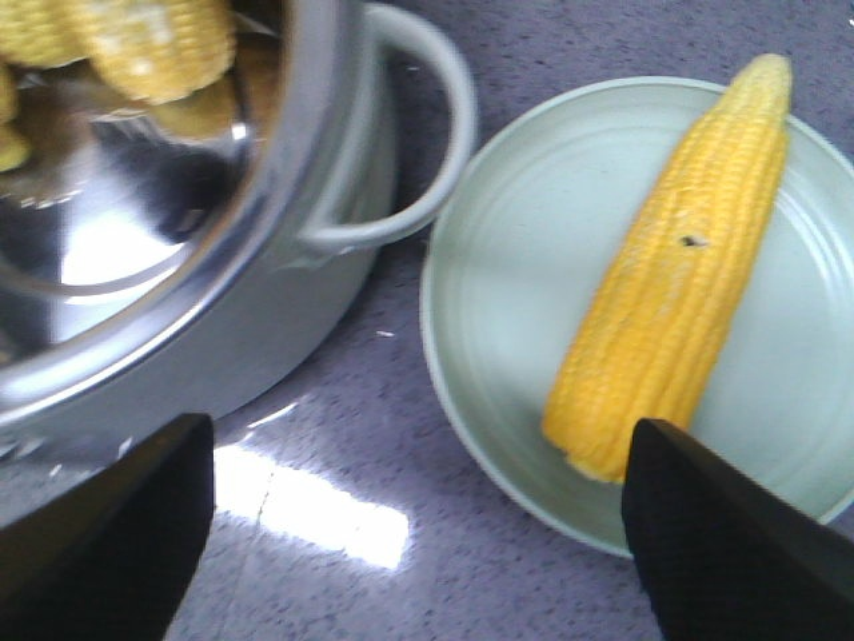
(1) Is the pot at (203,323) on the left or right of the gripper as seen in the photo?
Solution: Left.
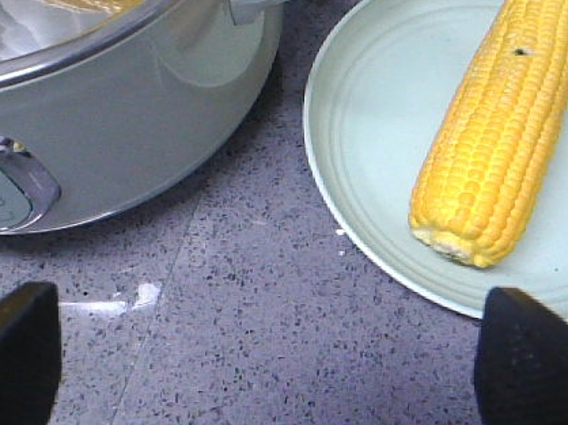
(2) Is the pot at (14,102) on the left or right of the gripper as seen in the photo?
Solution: Left.
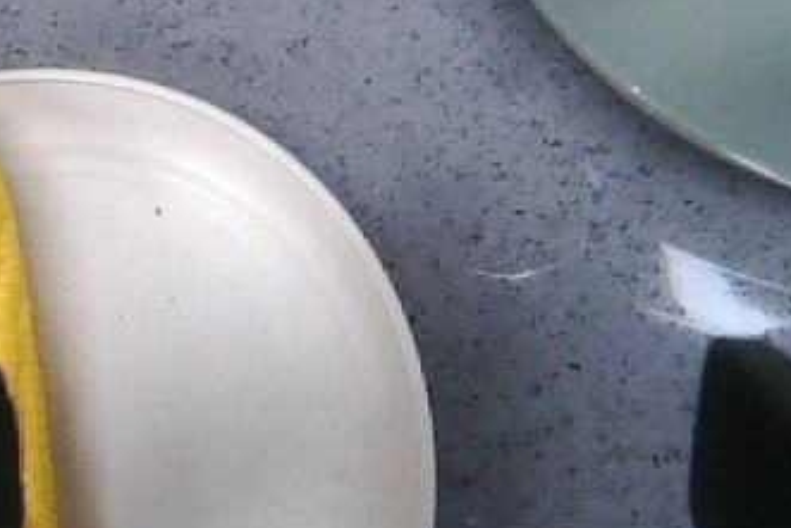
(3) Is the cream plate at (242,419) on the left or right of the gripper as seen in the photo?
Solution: Left.
